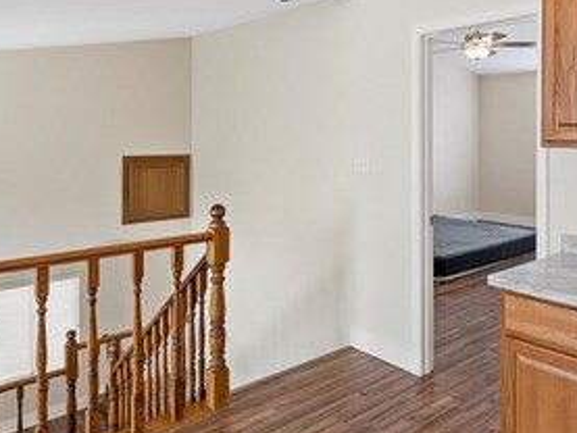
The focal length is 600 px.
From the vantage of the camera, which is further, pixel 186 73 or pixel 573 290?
pixel 186 73

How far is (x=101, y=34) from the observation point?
478 cm

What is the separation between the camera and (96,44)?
224 inches

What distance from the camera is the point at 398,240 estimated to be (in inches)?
144

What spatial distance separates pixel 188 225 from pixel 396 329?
10.4 ft

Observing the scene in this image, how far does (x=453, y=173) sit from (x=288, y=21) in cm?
464

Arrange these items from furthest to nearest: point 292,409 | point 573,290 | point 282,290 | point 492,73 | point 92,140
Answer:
point 492,73
point 92,140
point 282,290
point 292,409
point 573,290

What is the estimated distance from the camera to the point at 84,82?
19.0ft

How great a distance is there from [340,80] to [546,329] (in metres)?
2.41

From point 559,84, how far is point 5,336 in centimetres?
664

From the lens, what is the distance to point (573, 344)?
1960 millimetres

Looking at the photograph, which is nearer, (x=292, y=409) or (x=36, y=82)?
(x=292, y=409)

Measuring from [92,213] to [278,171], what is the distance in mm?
2039

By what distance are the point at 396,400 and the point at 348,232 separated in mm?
1166

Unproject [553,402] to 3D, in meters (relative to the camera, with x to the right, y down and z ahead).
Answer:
(0.93, 0.65, 2.06)

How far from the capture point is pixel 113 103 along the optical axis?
595cm

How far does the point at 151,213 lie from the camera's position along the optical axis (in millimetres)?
6222

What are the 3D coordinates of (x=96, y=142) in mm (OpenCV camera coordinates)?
(-1713, -720, 5941)

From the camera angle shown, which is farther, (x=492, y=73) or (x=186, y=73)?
(x=492, y=73)

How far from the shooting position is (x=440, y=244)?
6047mm

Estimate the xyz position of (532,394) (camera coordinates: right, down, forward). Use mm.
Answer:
(881, 636, 2136)

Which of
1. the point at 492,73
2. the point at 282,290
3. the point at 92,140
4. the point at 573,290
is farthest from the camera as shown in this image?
the point at 492,73

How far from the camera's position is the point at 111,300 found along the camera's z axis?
248 inches
